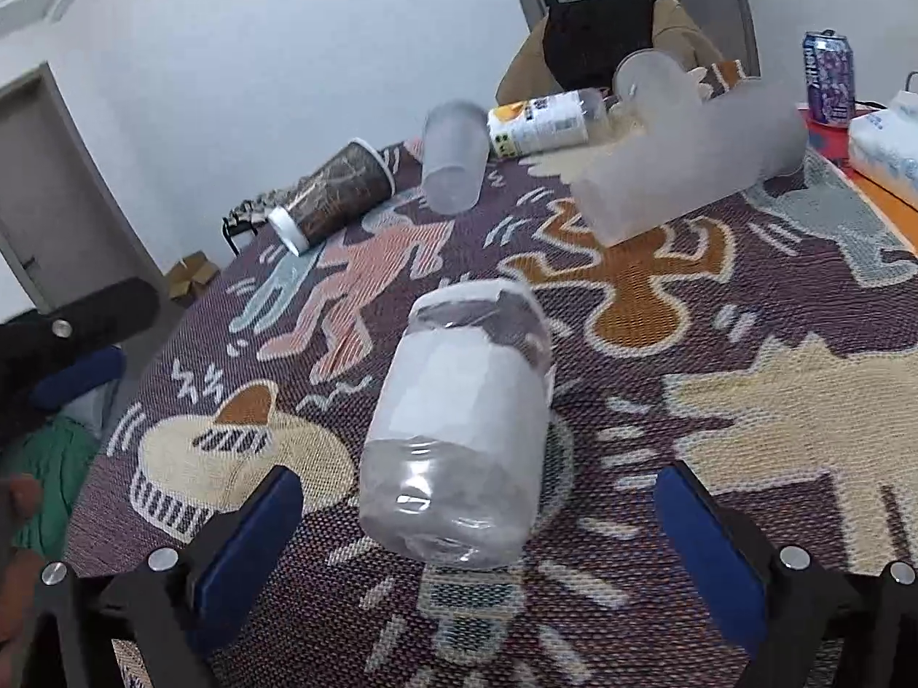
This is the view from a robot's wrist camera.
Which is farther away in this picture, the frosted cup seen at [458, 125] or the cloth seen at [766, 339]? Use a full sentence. Between the frosted cup seen at [458, 125] and the cloth seen at [766, 339], the greater distance from the camera belongs to the frosted cup.
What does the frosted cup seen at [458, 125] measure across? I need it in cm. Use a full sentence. Measured across, the frosted cup seen at [458, 125] comes to 6.7 centimetres.
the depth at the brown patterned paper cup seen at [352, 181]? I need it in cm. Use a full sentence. The camera is separated from the brown patterned paper cup seen at [352, 181] by 46.7 centimetres.
